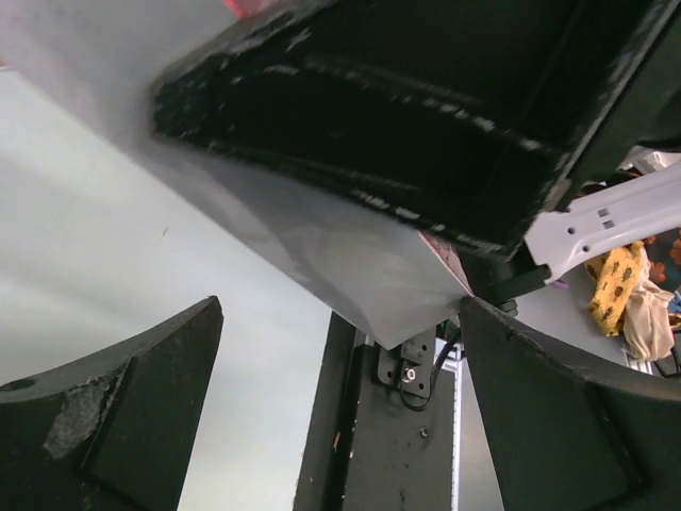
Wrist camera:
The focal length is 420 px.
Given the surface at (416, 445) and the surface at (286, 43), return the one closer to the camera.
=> The surface at (286, 43).
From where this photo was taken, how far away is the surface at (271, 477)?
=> About 31.3 cm.
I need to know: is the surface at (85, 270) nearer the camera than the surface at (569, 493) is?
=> No.
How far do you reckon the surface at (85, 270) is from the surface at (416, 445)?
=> About 31.5 cm.
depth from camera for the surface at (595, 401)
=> About 7.1 cm.
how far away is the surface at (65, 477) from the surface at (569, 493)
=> About 9.1 cm.
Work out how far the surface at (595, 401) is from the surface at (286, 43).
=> About 8.4 cm.
